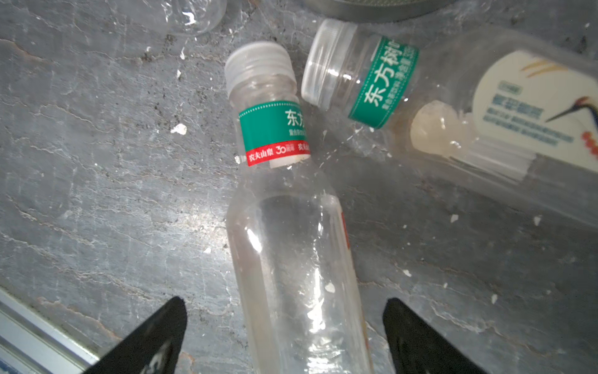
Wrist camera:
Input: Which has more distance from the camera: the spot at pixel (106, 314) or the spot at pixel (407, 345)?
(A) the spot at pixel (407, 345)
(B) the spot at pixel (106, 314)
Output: (B)
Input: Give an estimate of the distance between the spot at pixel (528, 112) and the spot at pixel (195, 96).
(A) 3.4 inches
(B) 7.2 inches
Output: (B)
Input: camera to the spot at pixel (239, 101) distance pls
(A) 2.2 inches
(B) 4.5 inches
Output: (B)
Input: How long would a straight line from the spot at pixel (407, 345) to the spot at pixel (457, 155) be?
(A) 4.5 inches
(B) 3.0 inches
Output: (B)
